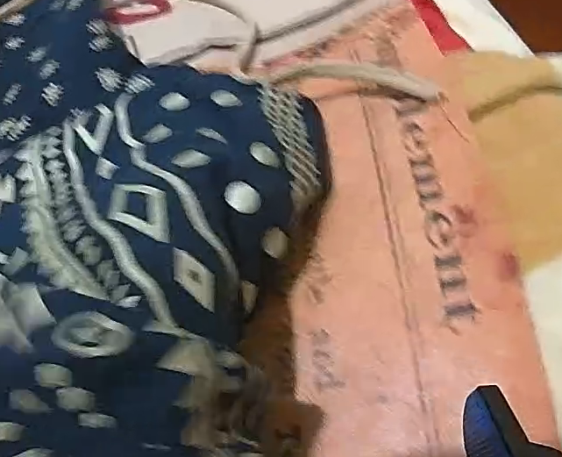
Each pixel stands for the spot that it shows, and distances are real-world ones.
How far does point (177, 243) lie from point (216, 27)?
163 mm

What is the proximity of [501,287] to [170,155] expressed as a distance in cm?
10.0

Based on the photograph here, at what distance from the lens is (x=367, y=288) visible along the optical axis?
154mm

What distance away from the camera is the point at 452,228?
0.505 ft

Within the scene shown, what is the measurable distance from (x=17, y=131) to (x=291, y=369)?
14.7 cm

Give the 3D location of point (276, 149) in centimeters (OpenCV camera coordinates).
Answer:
(-0.2, -2.4, 16.3)

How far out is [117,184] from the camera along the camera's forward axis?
0.492ft

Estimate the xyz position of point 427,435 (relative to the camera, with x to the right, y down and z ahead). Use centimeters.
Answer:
(3.7, 5.2, 12.6)

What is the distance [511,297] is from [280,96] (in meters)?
0.097

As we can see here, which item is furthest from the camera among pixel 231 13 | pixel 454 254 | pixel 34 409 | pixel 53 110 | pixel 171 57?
pixel 231 13

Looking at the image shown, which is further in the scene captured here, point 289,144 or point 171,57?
point 171,57

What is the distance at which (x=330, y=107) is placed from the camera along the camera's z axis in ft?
0.656

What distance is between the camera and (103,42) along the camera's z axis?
8.51 inches

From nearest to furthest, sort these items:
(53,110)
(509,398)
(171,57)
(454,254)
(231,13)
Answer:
(509,398) → (454,254) → (53,110) → (171,57) → (231,13)

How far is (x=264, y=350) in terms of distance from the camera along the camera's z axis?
6.13 inches

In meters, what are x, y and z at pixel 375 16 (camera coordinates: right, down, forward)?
(0.042, -0.099, 0.236)

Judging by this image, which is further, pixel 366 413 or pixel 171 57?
pixel 171 57

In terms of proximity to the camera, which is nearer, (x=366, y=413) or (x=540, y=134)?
(x=366, y=413)

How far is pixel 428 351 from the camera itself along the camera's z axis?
0.451ft

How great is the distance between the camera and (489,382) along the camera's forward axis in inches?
5.01

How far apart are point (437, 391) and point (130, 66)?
0.173 metres

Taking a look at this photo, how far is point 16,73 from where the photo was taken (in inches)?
8.98

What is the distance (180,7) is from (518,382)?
0.818 feet
